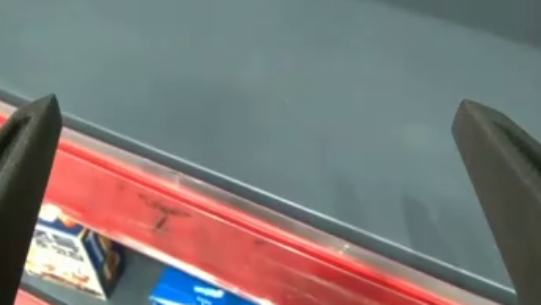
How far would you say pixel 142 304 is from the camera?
53.8 centimetres

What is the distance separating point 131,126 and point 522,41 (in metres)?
0.21

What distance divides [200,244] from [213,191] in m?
0.03

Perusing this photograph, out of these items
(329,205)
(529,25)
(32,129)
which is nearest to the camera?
(32,129)

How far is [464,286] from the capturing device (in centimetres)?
20.5

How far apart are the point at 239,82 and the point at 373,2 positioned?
0.10 meters

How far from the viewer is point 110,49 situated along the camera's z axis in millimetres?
251

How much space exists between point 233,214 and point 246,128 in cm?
4.0

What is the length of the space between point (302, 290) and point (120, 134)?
0.348ft

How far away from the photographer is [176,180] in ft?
0.72

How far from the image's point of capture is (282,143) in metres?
0.23

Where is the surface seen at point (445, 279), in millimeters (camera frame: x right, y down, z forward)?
(67, 49, 206)

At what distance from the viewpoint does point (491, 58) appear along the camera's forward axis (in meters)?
0.27

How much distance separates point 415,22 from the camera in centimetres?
28.3

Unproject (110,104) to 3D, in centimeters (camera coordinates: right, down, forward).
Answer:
(-7.6, -2.3, 23.4)

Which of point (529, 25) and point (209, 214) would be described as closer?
point (209, 214)

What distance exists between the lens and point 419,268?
0.682 feet

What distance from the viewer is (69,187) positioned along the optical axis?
24.1 cm

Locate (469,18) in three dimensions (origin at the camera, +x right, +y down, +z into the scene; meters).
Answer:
(0.109, -0.075, 0.289)

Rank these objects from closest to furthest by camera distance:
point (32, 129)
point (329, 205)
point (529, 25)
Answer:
1. point (32, 129)
2. point (329, 205)
3. point (529, 25)

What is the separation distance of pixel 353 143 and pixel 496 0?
0.14 metres

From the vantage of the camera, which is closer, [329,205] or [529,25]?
[329,205]
